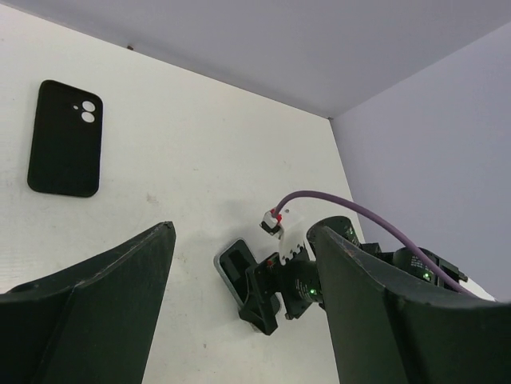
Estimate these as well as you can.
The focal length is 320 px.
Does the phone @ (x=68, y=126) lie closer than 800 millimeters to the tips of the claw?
yes

